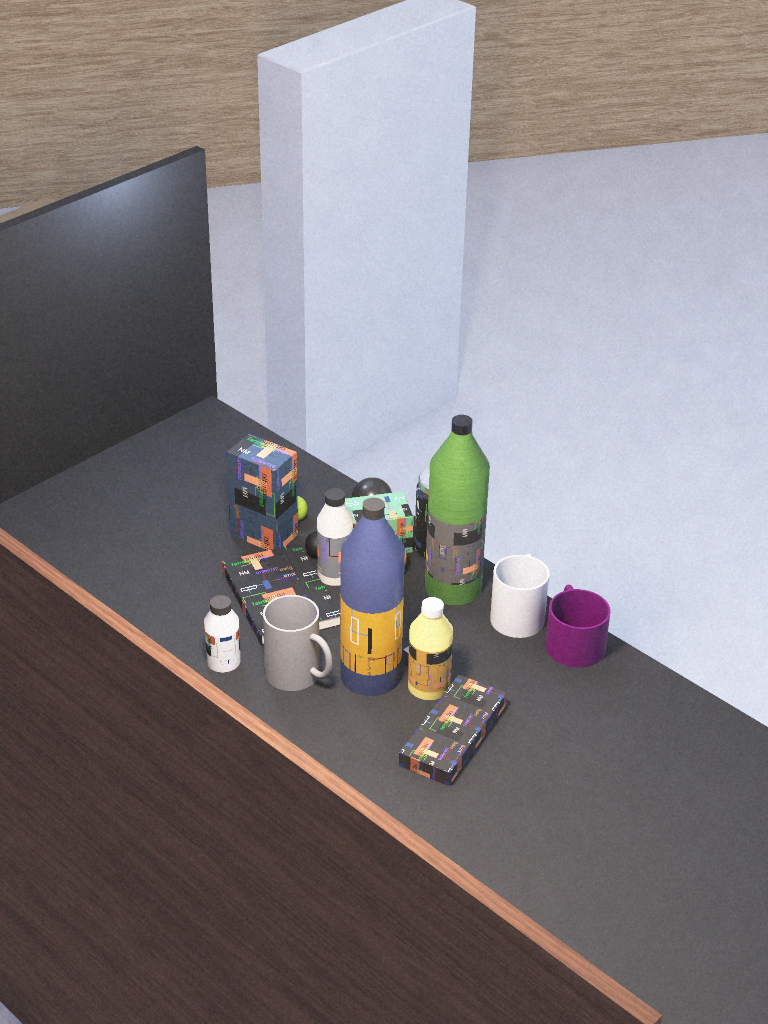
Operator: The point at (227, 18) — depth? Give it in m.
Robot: roughly 5.30 m
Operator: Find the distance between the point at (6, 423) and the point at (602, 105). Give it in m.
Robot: roughly 3.61 m
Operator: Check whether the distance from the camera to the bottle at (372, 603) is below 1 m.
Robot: no
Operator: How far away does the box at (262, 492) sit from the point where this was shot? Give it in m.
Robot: roughly 2.63 m
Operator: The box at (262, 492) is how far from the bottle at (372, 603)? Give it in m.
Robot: roughly 0.38 m
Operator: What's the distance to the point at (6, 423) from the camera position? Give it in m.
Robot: roughly 2.71 m
